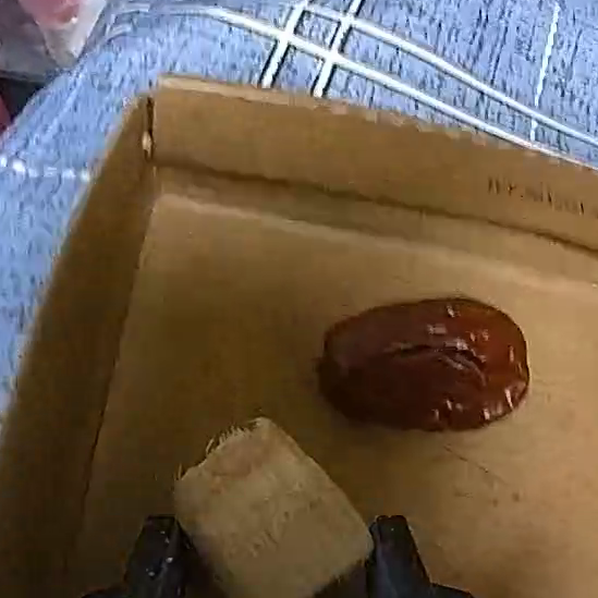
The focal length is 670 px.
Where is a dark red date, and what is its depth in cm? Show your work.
Location: (427, 366)
Endpoints: (319, 364), (527, 364)
Span in the image = 527 - 319 = 208 px
Physical span ~ 4.4 cm
Depth = focal length * physical span / span in the image = 670 * 4.4 / 208 = 14.2 cm
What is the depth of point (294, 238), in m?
0.165
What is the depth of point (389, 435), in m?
0.146
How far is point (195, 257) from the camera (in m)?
0.159
